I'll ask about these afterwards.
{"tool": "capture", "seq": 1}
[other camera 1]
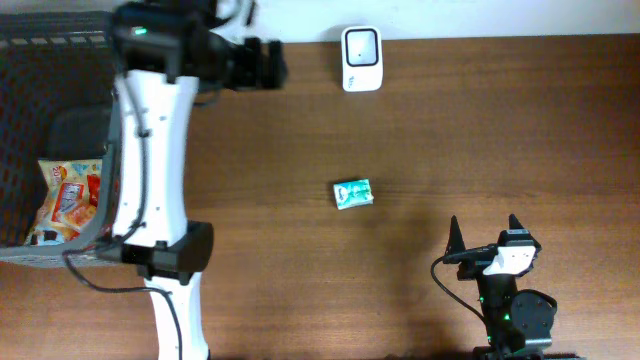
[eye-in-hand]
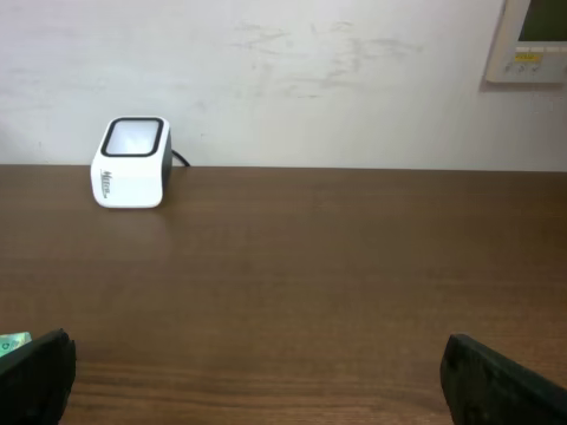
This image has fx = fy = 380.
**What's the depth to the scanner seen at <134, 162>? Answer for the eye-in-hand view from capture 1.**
That's 46.7 centimetres.

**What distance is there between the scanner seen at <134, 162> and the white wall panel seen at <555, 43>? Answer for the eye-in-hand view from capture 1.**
Around 58.6 centimetres.

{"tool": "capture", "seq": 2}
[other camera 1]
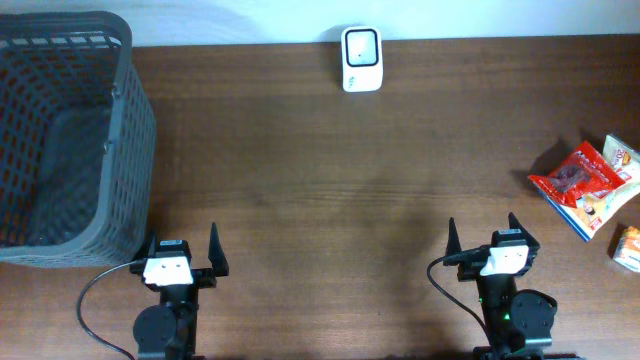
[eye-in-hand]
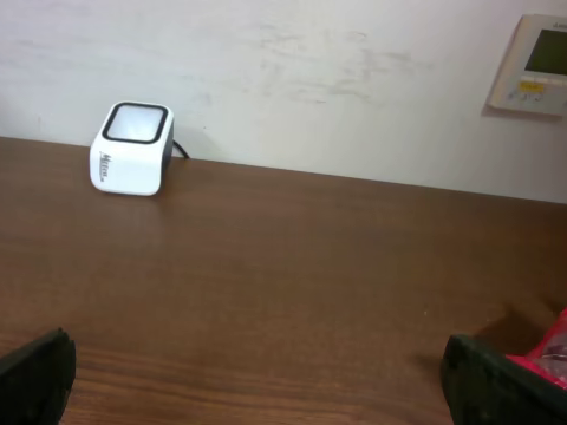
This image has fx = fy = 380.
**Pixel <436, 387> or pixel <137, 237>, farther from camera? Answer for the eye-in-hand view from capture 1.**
Farther: pixel <137, 237>

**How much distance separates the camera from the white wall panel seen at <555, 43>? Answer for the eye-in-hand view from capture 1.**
Approximately 54.3 centimetres.

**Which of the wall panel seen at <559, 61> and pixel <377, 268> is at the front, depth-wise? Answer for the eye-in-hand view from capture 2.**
Pixel <377, 268>, I think.

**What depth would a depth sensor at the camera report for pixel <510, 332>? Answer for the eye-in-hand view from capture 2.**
The depth is 37.4 centimetres.

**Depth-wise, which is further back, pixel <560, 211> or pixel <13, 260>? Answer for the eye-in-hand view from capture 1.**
Pixel <560, 211> lies farther out.

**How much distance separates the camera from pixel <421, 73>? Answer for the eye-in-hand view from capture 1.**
It's roughly 56.3 centimetres from the lens.

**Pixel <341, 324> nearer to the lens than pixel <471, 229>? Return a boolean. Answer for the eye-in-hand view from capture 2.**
True

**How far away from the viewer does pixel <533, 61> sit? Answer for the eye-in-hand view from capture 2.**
About 55.0 centimetres.

